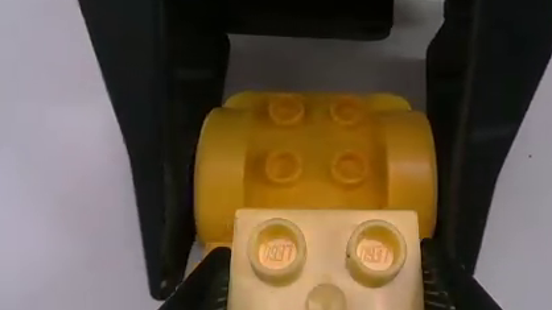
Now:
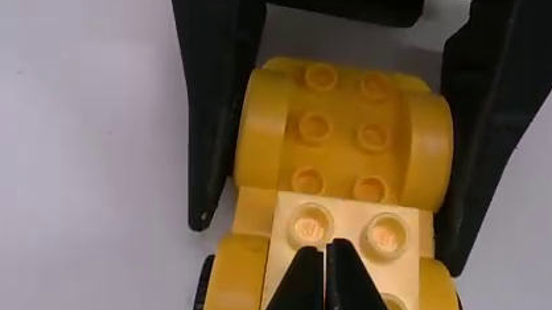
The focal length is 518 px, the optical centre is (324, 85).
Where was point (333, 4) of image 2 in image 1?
[300, 29]
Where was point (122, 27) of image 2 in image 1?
[93, 85]
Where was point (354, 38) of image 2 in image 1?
[335, 60]
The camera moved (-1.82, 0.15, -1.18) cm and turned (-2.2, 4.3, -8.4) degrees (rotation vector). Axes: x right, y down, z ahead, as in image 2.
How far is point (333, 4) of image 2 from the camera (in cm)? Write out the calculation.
In image 1: (300, 29)
Lens distortion: small
Without the rotation = (300, 29) rotated by (2.2, -4.3, 8.4) degrees = (271, 3)
Parallax in x = 271 - 333 = -62 px
Pixels from centre = 271 - 324 = -53 px
Depth = (focal length * move right - pixels from centre * move ahead) / parallax = (518 * (-1.82) - (-53) * (-1.18)) / (-62) = (-942.76 - 62.54) / (-62) = -1005.3 / (-62) = 16.2 cm
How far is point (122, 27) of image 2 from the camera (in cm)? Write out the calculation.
In image 1: (93, 85)
Lens distortion: small
Without the rotation = (93, 85) rotated by (2.2, -4.3, 8.4) degrees = (48, 27)
Parallax in x = 48 - 122 = -74 px
Pixels from centre = 48 - 324 = -276 px
Depth = (focal length * move right - pixels from centre * move ahead) / parallax = (518 * (-1.82) - (-276) * (-1.18)) / (-74) = (-942.76 - 325.68) / (-74) = -1268.44 / (-74) = 17.1 cm
